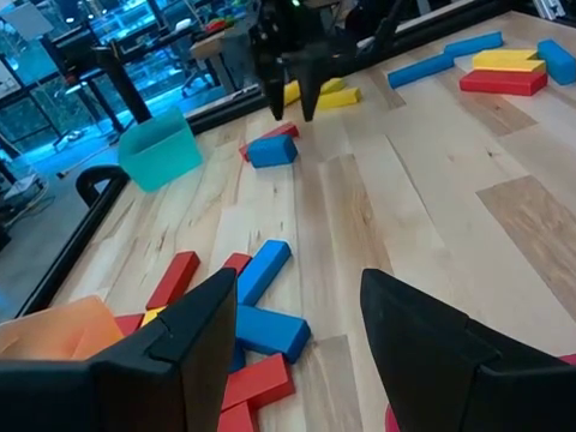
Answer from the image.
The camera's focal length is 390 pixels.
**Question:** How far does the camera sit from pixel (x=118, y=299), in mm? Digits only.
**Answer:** 420

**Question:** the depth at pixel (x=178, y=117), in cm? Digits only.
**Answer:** 71.9

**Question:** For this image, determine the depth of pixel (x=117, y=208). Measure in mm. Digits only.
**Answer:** 638

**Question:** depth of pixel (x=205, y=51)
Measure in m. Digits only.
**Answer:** 2.058

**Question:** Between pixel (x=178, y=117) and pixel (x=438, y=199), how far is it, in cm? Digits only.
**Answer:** 52.7

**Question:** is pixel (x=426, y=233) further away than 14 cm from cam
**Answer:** Yep.

